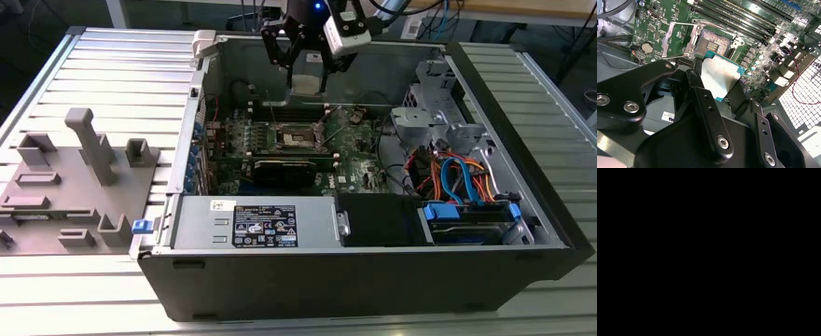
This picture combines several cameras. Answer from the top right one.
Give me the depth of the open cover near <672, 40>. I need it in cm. 25.6
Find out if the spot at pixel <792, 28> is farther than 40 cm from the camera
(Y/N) N
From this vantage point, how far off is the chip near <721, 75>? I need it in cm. 14.2
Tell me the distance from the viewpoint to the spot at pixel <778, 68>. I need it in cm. 28.2
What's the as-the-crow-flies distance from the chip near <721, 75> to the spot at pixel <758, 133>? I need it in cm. 7.2
